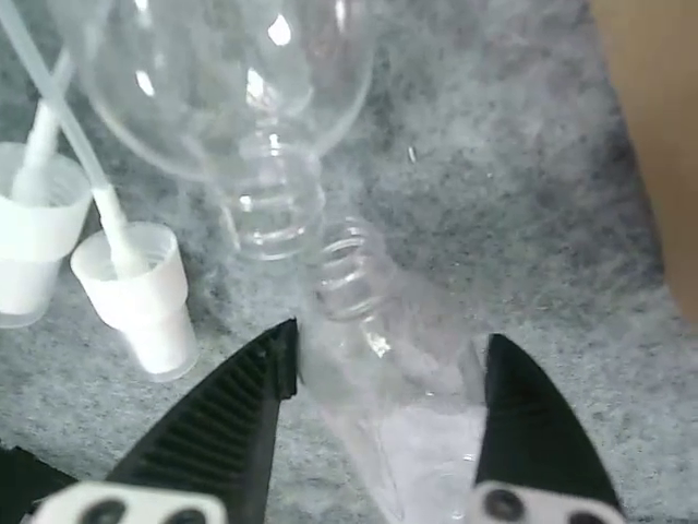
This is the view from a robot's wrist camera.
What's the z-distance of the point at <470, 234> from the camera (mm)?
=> Roughly 121 millimetres from the viewpoint.
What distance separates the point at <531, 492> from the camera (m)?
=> Approximately 0.078 metres.
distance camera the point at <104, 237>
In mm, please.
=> Its depth is about 115 millimetres.
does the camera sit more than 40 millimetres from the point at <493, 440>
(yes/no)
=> yes
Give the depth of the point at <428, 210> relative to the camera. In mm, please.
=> I'd say 118 millimetres.
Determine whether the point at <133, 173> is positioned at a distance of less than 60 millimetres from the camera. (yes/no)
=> no
